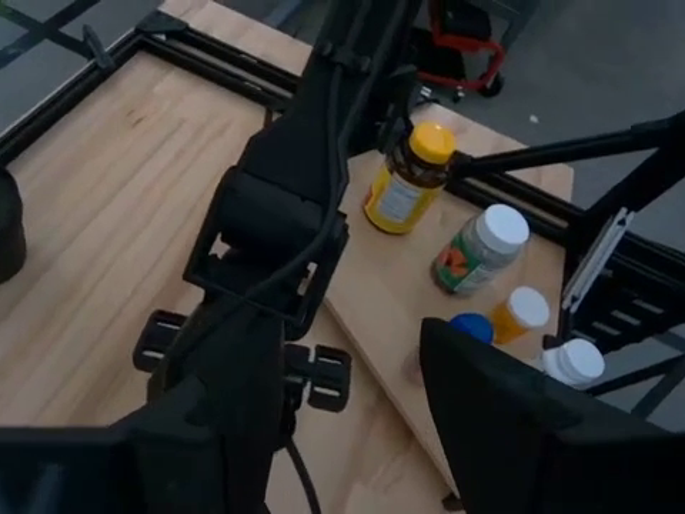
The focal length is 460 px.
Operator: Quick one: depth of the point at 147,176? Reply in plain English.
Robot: Measured from the camera, the point at 147,176 is 23.0 inches away.
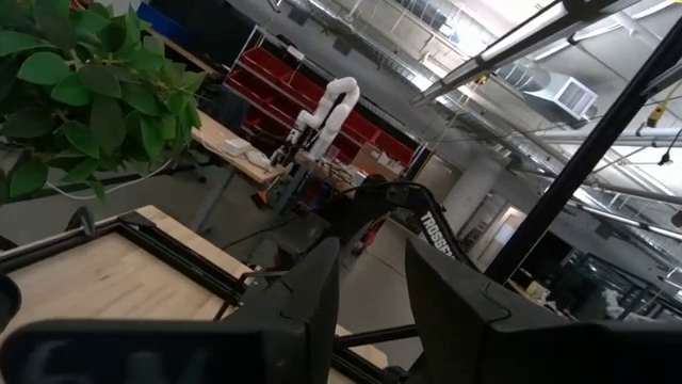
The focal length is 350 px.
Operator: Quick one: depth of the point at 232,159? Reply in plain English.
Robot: Measured from the camera, the point at 232,159 is 82.0 inches away.
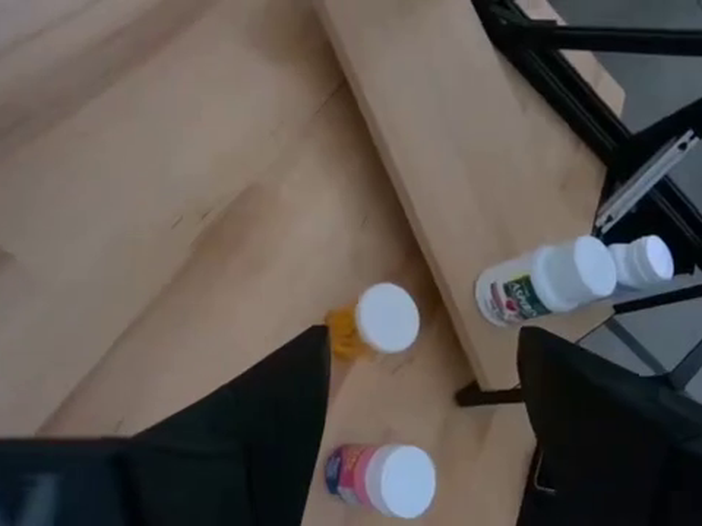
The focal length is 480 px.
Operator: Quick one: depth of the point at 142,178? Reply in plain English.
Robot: Measured from the camera, the point at 142,178 is 12.8 inches away.
